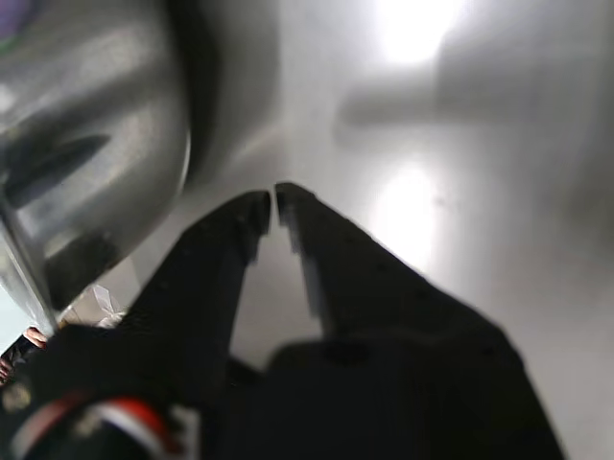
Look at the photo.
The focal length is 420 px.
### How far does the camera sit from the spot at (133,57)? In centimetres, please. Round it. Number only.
12

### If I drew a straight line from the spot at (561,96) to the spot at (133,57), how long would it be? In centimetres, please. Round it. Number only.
13

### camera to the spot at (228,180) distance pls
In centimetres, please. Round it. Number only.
19

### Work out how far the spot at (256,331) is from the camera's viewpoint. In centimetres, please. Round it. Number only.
25

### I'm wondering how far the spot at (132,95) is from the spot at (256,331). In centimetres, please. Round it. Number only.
17

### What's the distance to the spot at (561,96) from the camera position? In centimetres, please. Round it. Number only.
9

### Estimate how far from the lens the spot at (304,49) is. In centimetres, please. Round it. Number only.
13

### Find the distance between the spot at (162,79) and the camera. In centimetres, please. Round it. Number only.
13

